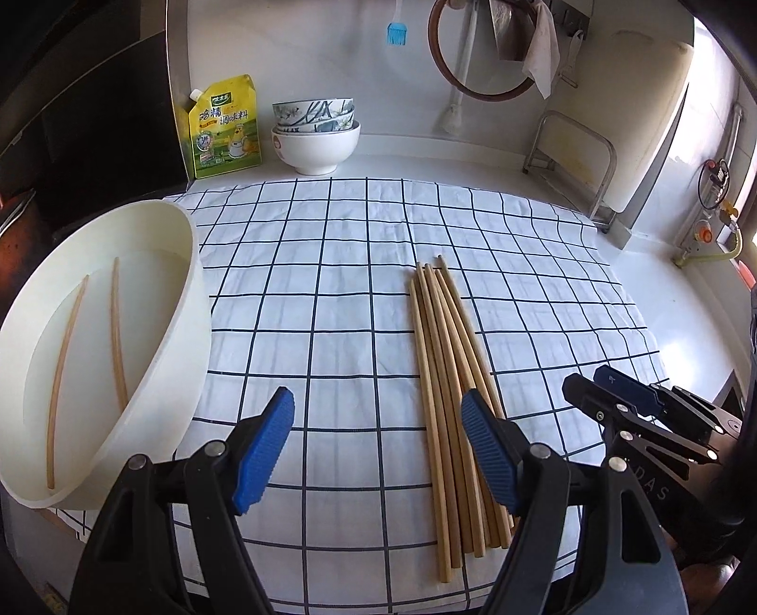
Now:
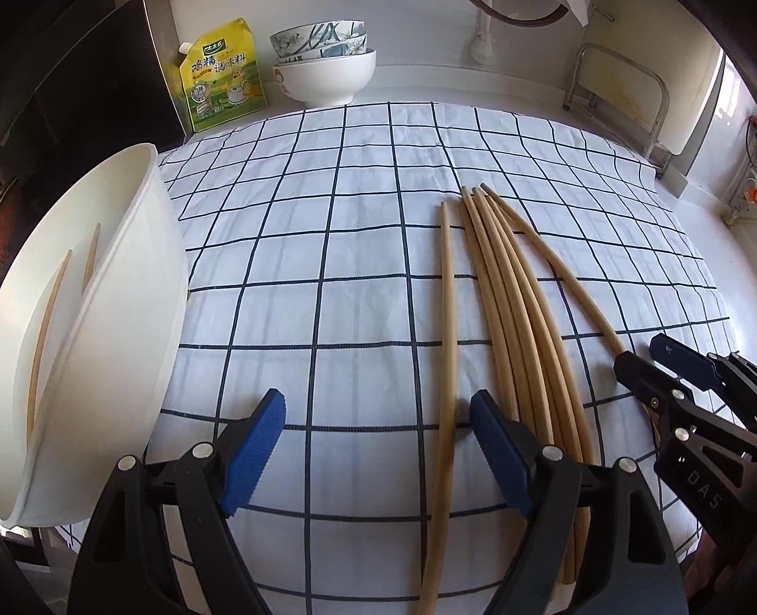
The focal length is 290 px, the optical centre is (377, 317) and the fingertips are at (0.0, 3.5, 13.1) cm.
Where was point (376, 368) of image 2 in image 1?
[350, 392]
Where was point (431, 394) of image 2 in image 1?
[387, 410]
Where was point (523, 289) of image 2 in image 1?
[453, 340]
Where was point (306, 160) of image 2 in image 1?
[298, 229]
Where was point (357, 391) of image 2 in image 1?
[337, 407]
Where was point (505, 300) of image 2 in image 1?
[439, 348]
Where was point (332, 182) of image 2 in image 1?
[319, 253]
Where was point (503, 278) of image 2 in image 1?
[439, 333]
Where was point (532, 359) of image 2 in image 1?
[457, 389]
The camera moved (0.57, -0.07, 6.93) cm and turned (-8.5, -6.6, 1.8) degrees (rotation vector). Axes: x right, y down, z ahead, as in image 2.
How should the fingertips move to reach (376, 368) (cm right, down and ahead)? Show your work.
Match in image 1: (350, 392)
Lens distortion: small
With the camera's turn undone = (350, 392) rotated by (8.5, 6.6, -1.8) degrees = (385, 348)
Parallax in y = 348 - 368 = -20 px
Pixels from centre = 348 - 317 = 31 px
Depth = (focal length · move down - pixels from centre · move ahead) / parallax = (290 · (-0.07) - 31 · 6.93) / (-20) = (-20.3 - 214.83) / (-20) = -235.13 / (-20) = 11.8 cm
Right of the camera = (x - centre x) · depth / focal length = (376 - 377) · 11.8 / 290 = 0.0 cm
Down from the camera = (y - centre y) · depth / focal length = (368 - 317) · 11.8 / 290 = 2.1 cm
From the fingertips = (right, down, depth) - fingertips = (0.0, 2.1, 11.8) - (0.0, 3.5, 13.1) = (0.0, -1.4, -1.3) cm
Would closing now pinch that exact spot? maybe
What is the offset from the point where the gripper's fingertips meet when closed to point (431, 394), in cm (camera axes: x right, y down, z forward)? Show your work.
Match in image 1: (387, 410)
Lens distortion: too large to triangulate
Depth by eye ≈ 12.1 cm
Right of the camera = (x - centre x) · depth / focal length = (431 - 377) · 12.1 / 290 = 2.3 cm
Down from the camera = (y - centre y) · depth / focal length = (394 - 317) · 12.1 / 290 = 3.2 cm
From the fingertips = (right, down, depth) - fingertips = (2.3, 3.2, 12.1) - (0.0, 3.5, 13.1) = (2.3, -0.3, -1.0) cm
Would closing now pinch that exact spot? maybe
